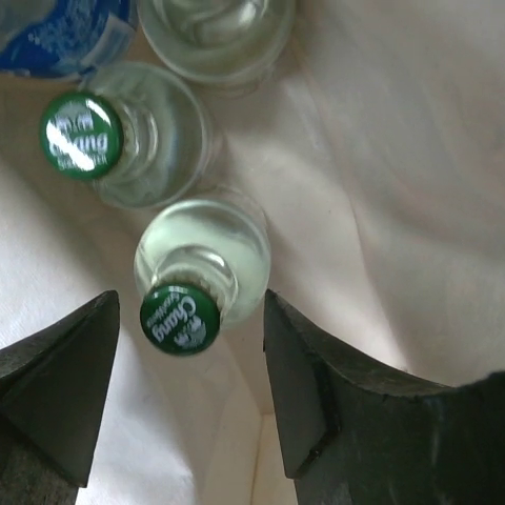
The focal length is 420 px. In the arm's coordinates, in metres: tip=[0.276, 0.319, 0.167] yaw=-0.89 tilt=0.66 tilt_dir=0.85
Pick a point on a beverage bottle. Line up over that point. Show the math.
Beverage bottle: at (59, 39)
Going straight down, the gripper lands at: (189, 301)
Error right in the picture ≈ -0.042 m
Error up in the picture ≈ 0.089 m
Picture right, in the arm's axes = (cos(yaw), sin(yaw)) = (cos(-0.89), sin(-0.89)) = (0.629, -0.777)
Picture up, in the arm's axes = (-sin(yaw), cos(yaw)) = (0.777, 0.629)
Move = error right × picture right + error up × picture up = -0.042 × (0.629, -0.777) + 0.089 × (0.777, 0.629) = (0.043, 0.089) m
Target = tip + move = (0.276, 0.319) + (0.043, 0.089) = (0.319, 0.408) m
Distance to move = √(0.043² + 0.089²) = 0.099 m
Lined up before the move (within 0.02 m)? 0.099 ≥ 0.02, so no
